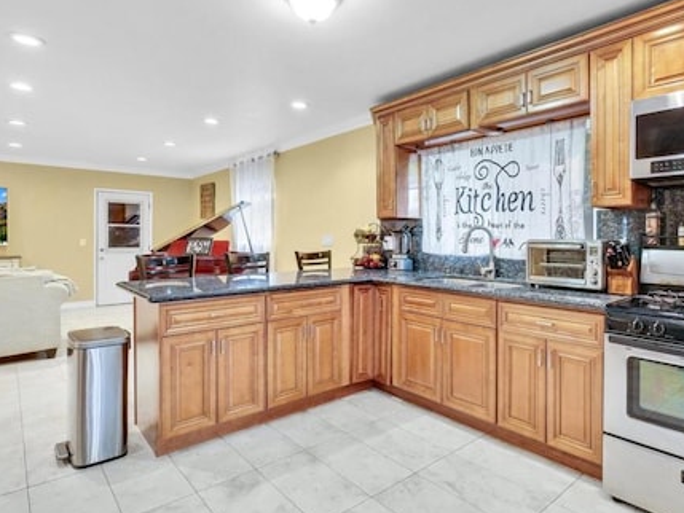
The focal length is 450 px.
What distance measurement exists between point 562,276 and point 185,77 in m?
3.14

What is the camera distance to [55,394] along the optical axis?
380 centimetres

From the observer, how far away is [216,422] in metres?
2.84

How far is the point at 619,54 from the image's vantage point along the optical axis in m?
2.26

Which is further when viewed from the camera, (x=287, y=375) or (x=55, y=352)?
(x=55, y=352)

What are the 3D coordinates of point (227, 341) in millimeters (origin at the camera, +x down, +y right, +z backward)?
(504, -667, -2834)

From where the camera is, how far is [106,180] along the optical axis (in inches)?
321

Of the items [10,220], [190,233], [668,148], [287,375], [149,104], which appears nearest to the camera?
[668,148]

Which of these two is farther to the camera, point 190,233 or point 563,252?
point 190,233

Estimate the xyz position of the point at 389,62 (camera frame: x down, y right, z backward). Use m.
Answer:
(-1.40, 0.36, -3.17)

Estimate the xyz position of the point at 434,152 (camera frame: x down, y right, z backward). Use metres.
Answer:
(-0.89, 0.80, -3.75)

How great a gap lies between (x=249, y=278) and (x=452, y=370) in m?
1.61

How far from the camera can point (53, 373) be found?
4.36 metres

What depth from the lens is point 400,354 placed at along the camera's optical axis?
130 inches

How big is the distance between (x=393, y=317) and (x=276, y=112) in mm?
2494

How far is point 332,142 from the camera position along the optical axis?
512 centimetres

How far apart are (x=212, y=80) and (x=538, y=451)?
3498 millimetres

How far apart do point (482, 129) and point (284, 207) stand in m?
3.48

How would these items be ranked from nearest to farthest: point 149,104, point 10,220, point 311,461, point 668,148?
point 668,148 → point 311,461 → point 149,104 → point 10,220

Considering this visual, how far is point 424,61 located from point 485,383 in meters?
2.22

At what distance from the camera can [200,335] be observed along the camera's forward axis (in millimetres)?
2726

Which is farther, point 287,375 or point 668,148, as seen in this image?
point 287,375

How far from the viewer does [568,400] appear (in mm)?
2270
